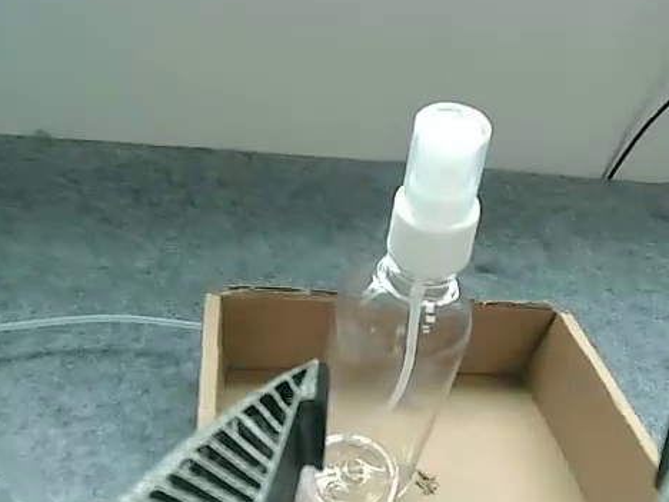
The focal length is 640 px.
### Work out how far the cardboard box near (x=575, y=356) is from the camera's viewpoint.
10.3 inches

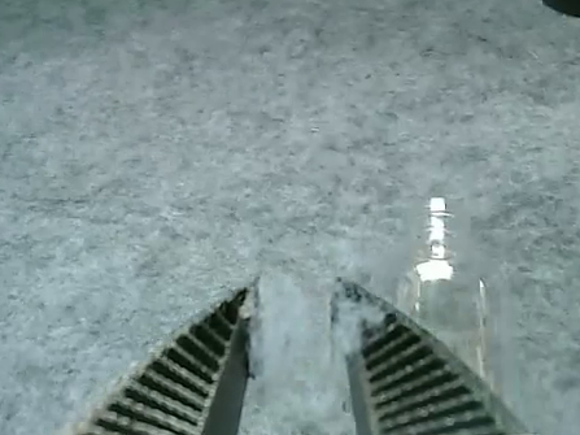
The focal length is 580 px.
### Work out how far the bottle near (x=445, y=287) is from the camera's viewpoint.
7.6 inches

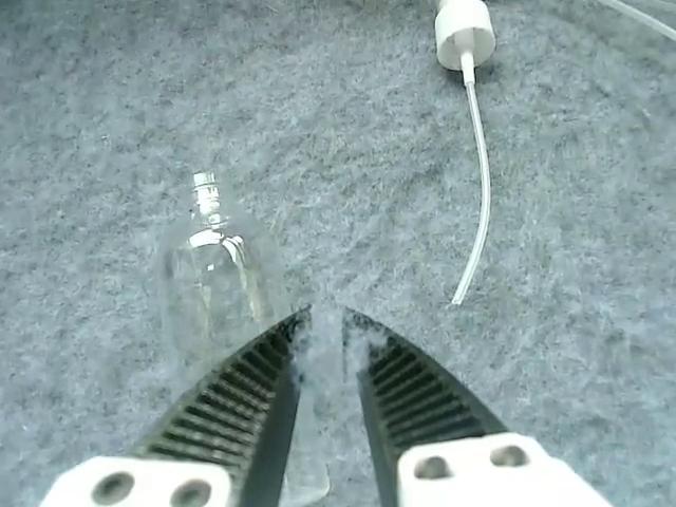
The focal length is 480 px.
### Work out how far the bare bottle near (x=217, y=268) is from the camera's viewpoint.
7.2 inches

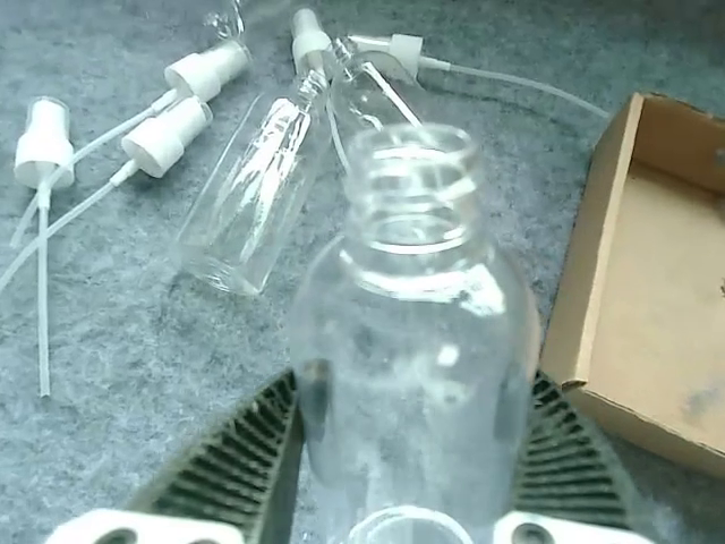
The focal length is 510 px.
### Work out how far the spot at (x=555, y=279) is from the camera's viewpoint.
9.8 inches

